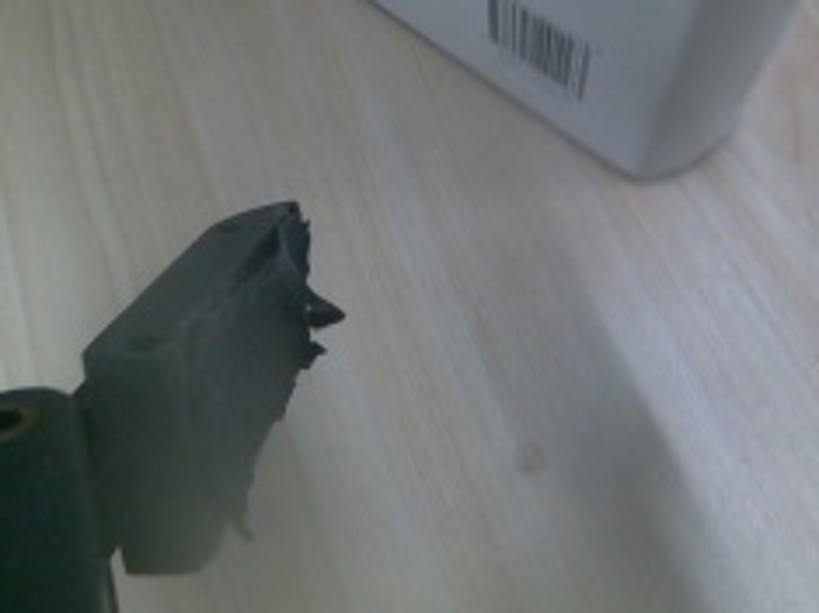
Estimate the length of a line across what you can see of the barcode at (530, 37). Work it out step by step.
Real span ≈ 2.5 cm
Opposite edges: (490, 11), (586, 74)
Span in the image = √((586 - 490)² + (74 - 11)²) = 115 px
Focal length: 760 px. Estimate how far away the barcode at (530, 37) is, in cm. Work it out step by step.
Distance from the camera = focal length · real span / span in the image = 760 · 2.5 / 115 = 16.5 cm
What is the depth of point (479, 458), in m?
0.15
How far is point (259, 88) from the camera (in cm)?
18.9
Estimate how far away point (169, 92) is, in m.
0.19
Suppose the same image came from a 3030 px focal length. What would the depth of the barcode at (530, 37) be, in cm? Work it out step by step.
Distance from the camera = focal length · real span / span in the image = 3030 · 2.5 / 115 = 65.9 cm
